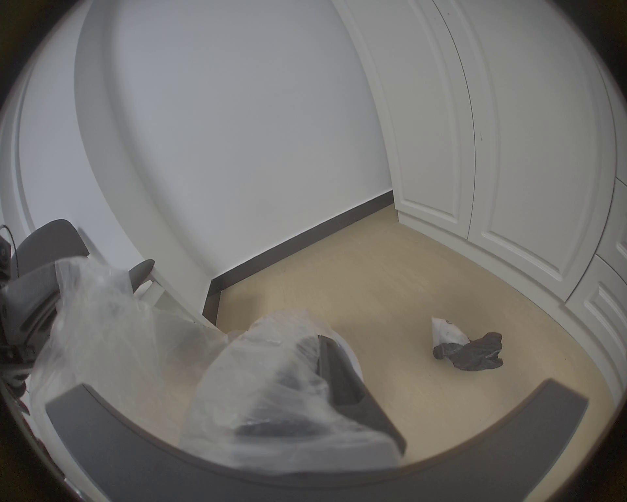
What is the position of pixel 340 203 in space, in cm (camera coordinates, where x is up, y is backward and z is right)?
(26.9, -92.0, 14.7)

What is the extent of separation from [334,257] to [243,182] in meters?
0.56

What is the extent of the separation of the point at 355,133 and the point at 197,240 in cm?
97.2

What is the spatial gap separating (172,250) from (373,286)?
868mm

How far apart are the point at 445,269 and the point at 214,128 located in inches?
42.69

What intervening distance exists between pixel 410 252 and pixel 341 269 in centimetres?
30.7

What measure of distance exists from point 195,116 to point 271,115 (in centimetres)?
33.4

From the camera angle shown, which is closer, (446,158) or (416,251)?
(446,158)

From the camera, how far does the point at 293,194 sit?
81.5 cm

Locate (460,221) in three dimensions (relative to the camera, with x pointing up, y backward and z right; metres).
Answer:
(0.108, -0.472, 0.516)

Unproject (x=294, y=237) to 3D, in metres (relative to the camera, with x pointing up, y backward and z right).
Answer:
(0.078, -0.920, -0.108)

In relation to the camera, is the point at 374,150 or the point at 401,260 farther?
the point at 374,150

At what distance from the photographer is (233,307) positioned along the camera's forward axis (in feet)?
2.50

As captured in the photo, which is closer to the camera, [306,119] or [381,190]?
[306,119]

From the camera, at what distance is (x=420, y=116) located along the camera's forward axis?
40.3 cm

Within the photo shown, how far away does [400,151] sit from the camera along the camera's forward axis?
1.892 feet

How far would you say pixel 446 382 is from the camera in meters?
0.27

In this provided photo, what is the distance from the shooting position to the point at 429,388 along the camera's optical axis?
28.3 cm

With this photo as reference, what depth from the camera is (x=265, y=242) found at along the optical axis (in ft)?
2.90

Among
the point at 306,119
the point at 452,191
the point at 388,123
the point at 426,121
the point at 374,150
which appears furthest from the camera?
the point at 374,150

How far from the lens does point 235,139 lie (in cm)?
60.9

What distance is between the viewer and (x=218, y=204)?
2.337 ft

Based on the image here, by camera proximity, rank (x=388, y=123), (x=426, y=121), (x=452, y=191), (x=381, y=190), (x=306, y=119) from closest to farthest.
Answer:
(x=426, y=121)
(x=452, y=191)
(x=388, y=123)
(x=306, y=119)
(x=381, y=190)
